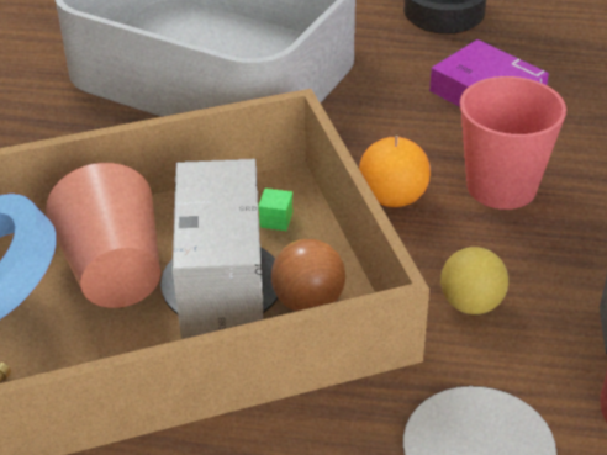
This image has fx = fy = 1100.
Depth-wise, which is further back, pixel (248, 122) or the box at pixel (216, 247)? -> pixel (248, 122)
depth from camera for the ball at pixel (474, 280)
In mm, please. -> 816 mm
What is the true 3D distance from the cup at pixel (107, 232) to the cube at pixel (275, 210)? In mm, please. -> 156 mm
